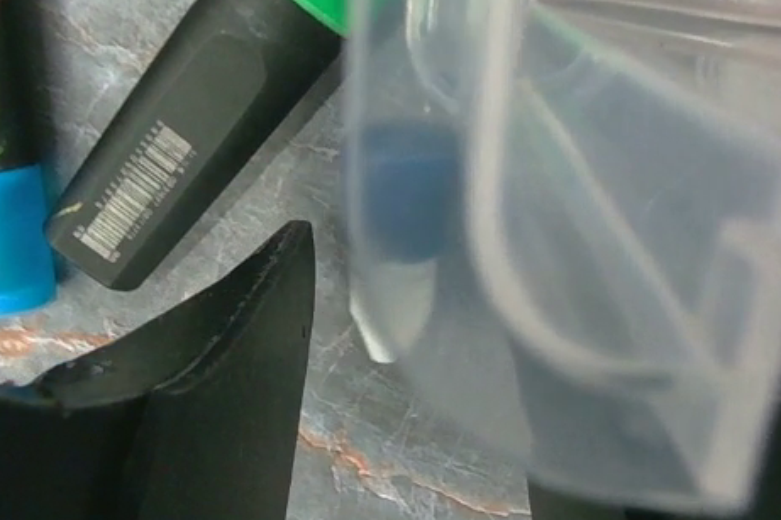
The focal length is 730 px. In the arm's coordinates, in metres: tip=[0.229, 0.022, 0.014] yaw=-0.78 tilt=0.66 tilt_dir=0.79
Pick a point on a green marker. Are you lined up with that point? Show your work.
Green marker: at (256, 39)
Going straight down, the gripper lands at: (407, 218)
Error right in the image: about -0.027 m
Error up in the image: about 0.040 m
Image right, in the arm's axes = (cos(yaw), sin(yaw)) = (cos(-0.78), sin(-0.78)) = (0.711, -0.703)
Image up, in the arm's axes = (-sin(yaw), cos(yaw)) = (0.703, 0.711)
Move = error right * image right + error up * image up = -0.027 * (0.711, -0.703) + 0.040 * (0.703, 0.711) = (0.009, 0.047) m
Goal = tip + move = (0.229, 0.022) + (0.009, 0.047) = (0.238, 0.069) m
Length of the move = sqrt(0.009^2 + 0.047^2) = 0.048 m
Lined up (within 0.02 m)? 0.048 >= 0.02, so no
